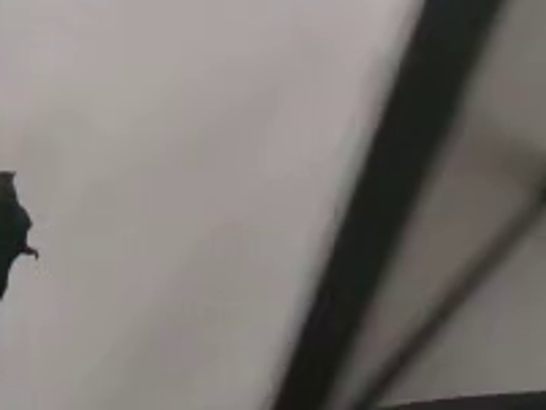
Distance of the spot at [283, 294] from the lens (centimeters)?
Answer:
55.6 centimeters
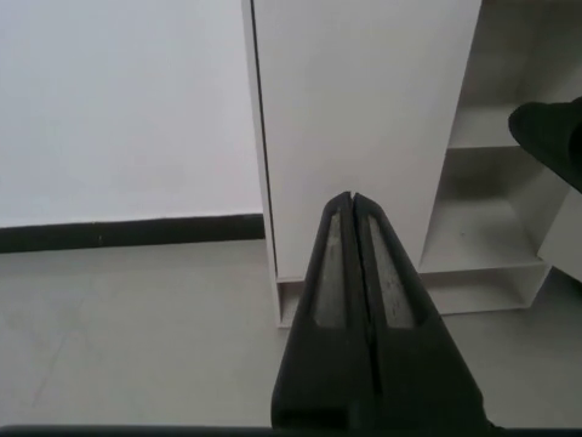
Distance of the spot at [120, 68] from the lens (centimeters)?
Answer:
79.1 centimeters
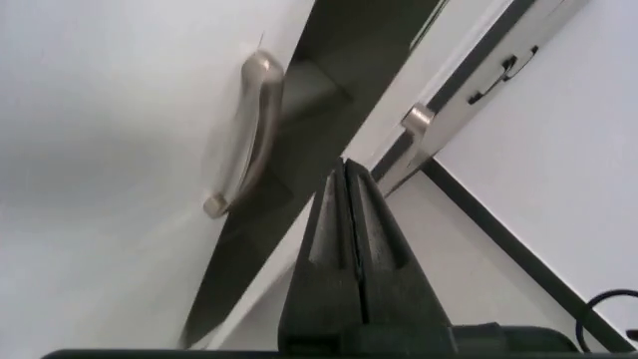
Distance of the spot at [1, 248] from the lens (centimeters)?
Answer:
12.6 centimeters
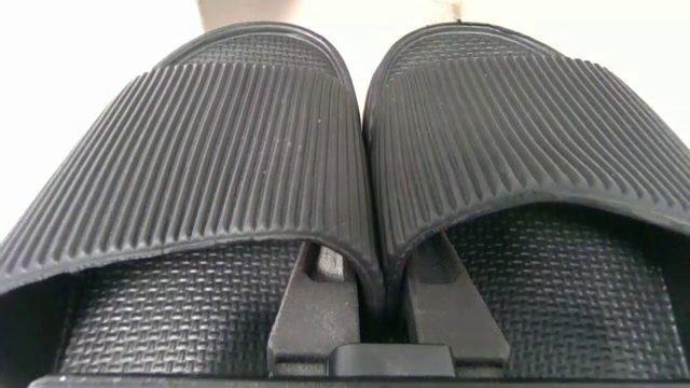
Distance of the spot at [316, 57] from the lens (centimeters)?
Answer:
15.5 centimeters
